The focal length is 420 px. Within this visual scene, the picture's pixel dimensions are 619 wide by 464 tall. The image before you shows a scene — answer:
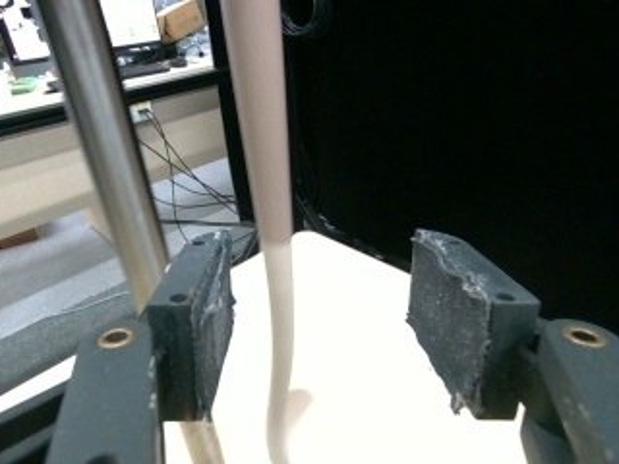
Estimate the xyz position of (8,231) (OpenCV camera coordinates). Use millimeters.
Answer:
(-1053, -4, 1408)

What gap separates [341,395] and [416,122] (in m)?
0.891

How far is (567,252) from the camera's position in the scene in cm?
97.9

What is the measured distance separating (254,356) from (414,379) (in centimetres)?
17.5

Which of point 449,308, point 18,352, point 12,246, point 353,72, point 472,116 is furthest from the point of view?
point 12,246

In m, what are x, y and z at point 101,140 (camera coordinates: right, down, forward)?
(-0.065, -0.029, 0.127)

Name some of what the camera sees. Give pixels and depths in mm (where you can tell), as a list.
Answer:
- white handle (265, 194)
- steel pole (105, 145): 129 mm

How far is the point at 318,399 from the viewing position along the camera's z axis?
1.384 feet

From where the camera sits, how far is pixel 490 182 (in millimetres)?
1052

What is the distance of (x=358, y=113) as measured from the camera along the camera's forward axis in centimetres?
129.1

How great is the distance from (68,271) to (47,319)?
324 millimetres

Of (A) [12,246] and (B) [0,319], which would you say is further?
(A) [12,246]

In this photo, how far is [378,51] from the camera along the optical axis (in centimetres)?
114.2

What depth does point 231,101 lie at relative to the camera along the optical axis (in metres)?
1.400

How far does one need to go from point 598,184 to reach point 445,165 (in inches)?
13.65

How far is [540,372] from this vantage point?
7.1 cm

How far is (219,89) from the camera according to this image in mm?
1381
